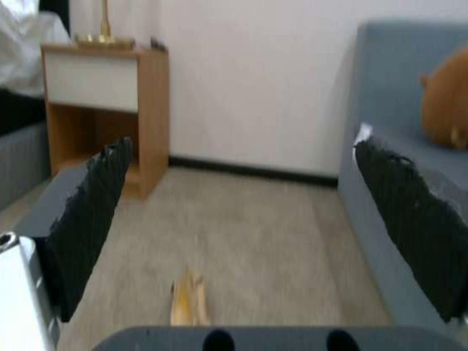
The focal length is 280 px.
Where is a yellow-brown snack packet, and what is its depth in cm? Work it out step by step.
Position in the image: (188, 300)
Opposite edges: (172, 297), (206, 297)
Span in the image = 206 - 172 = 34 px
Real span: about 8.1 cm
Distance = focal length * real span / span in the image = 280 * 8.1 / 34 = 66.7 cm
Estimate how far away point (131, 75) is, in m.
0.99
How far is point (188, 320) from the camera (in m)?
0.61
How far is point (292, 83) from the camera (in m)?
1.25
